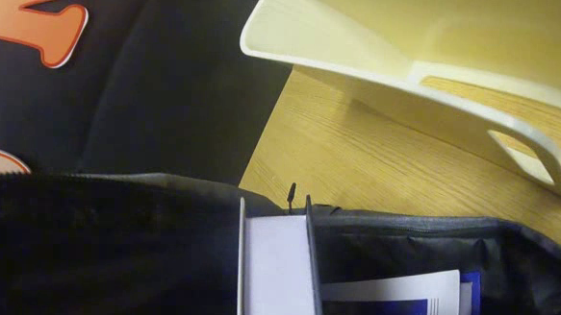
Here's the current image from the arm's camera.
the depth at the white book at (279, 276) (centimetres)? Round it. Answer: 12 centimetres
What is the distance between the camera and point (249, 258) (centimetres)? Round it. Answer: 13 centimetres
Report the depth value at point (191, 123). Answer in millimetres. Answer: 544 millimetres
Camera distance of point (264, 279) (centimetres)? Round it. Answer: 12 centimetres
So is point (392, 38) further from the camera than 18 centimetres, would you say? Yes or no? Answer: Yes
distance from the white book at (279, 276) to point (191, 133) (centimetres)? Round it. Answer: 47 centimetres
